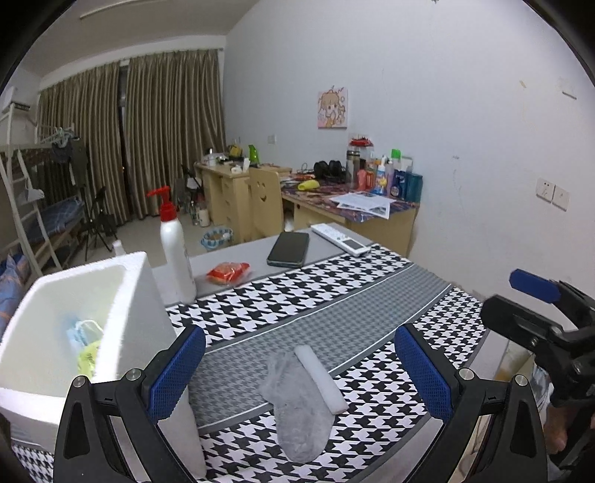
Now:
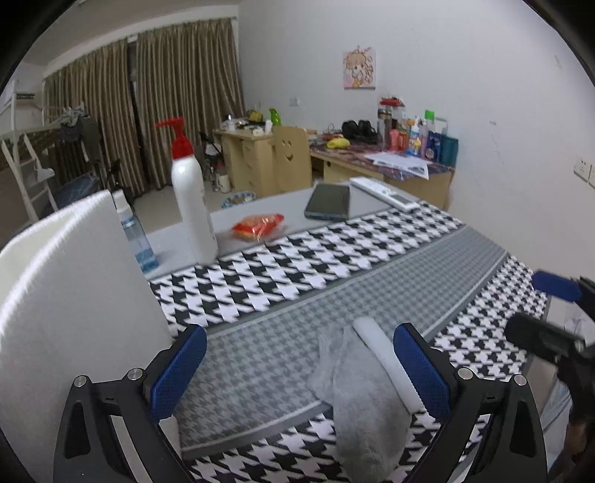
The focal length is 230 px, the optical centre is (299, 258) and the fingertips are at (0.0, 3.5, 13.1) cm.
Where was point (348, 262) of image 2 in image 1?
[297, 303]
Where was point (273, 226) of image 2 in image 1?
[240, 273]
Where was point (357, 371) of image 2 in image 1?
[294, 383]
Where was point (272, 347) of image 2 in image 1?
[235, 366]
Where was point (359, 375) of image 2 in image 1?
[295, 385]
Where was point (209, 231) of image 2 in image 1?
[189, 277]
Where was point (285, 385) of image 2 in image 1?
[243, 391]
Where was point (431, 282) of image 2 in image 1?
[367, 317]
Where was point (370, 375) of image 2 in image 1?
[303, 386]
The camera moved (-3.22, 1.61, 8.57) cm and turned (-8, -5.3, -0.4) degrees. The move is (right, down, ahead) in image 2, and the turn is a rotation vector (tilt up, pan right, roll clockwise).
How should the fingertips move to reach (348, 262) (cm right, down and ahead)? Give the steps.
Same point in image 1: (297, 303)
Lens distortion: small
With the camera's turn undone = (297, 303) rotated by (8, 5.3, 0.4) degrees = (318, 270)
Parallax in x = 318 - 348 = -30 px
Pixels from centre = 318 - 299 = 19 px
Depth = (focal length · move right - pixels from centre · move ahead) / parallax = (230 · (-3.22) - 19 · 8.57) / (-30) = (-740.6 - 162.83) / (-30) = -903.43 / (-30) = 30.1 cm
Right of the camera ≈ 6.6 cm
Down from the camera ≈ 0.6 cm
From the fingertips = (right, down, depth) - fingertips = (6.6, 0.6, 30.1) - (0.0, 3.5, 13.1) = (6.6, -2.9, 17.0) cm
Would the fingertips close on that exact spot? no
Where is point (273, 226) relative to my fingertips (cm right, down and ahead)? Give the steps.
Same point in image 1: (240, 273)
Lens distortion: too large to triangulate
Estimated depth ≈ 33.8 cm
Right of the camera ≈ -3.8 cm
Down from the camera ≈ -4.9 cm
From the fingertips = (right, down, depth) - fingertips = (-3.8, -4.9, 33.8) - (0.0, 3.5, 13.1) = (-3.8, -8.4, 20.7) cm
Would the fingertips close on that exact spot? no
